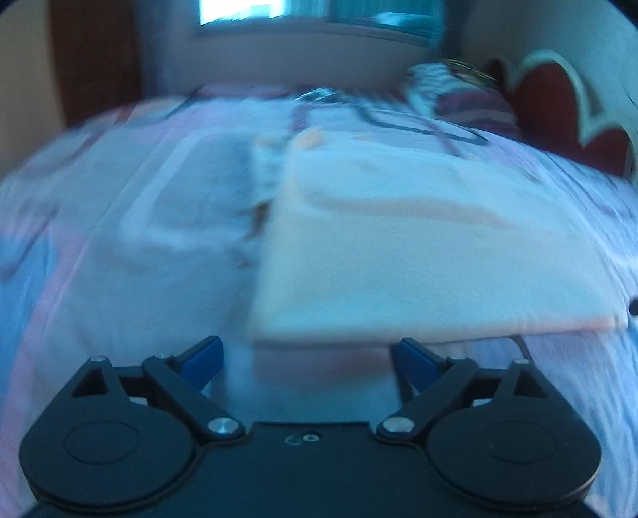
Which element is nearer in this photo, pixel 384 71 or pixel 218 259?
pixel 218 259

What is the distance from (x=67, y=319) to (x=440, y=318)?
244 millimetres

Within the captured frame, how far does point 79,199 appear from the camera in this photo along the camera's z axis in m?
0.239

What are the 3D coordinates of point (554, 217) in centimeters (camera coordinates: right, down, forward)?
(31.2, -6.8, 28.4)

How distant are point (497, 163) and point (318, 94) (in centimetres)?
71.7

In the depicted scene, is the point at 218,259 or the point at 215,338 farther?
the point at 218,259

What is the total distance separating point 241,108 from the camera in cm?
44.3

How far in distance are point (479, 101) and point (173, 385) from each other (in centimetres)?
161.0

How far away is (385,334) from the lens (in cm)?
15.9

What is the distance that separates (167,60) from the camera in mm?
1363

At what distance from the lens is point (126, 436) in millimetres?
49

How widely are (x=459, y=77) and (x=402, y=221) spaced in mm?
1539

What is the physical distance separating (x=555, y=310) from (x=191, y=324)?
267 millimetres

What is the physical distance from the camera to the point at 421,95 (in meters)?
1.358

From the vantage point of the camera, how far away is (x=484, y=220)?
252 mm

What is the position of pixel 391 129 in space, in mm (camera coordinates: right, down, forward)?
(124, -219, 413)

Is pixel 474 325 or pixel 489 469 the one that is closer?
pixel 489 469

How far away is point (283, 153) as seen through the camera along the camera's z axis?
306 millimetres

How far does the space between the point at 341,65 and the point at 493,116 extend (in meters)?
1.012

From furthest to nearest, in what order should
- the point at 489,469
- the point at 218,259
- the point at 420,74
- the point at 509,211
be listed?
the point at 420,74
the point at 509,211
the point at 218,259
the point at 489,469

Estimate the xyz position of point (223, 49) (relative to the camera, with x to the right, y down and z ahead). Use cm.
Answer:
(-56.3, -140.8, 144.8)

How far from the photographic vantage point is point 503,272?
203 millimetres

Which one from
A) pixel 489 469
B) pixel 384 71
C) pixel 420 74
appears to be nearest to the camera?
pixel 489 469
